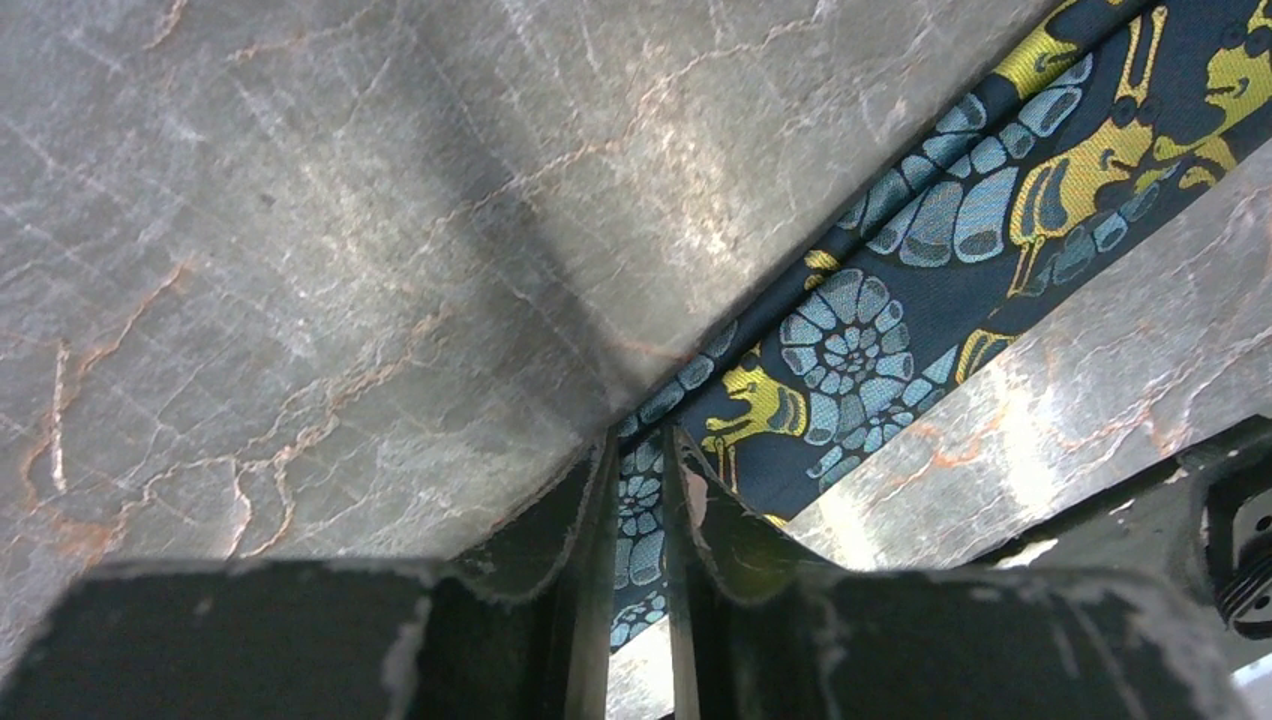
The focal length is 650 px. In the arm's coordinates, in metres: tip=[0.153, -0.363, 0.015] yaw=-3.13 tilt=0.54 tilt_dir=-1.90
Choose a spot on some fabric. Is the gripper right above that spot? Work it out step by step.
Fabric: pixel (1115, 116)
Spot straight below the gripper: (635, 437)
Error right in the image ~ 0.105 m
Error up in the image ~ 0.070 m
Image right, in the arm's axes = (cos(yaw), sin(yaw)) = (cos(-3.13), sin(-3.13)) = (-1.000, -0.012)
Image up, in the arm's axes = (-sin(yaw), cos(yaw)) = (0.012, -1.000)
Move = error right * image right + error up * image up = 0.105 * (-1.000, -0.012) + 0.070 * (0.012, -1.000) = (-0.104, -0.071) m
Goal = tip + move = (0.153, -0.363) + (-0.104, -0.071) = (0.049, -0.434) m
Distance to move = sqrt((-0.104)**2 + (-0.071)**2) = 0.126 m
Lined up (within 0.02 m)? 0.126 >= 0.02, so no
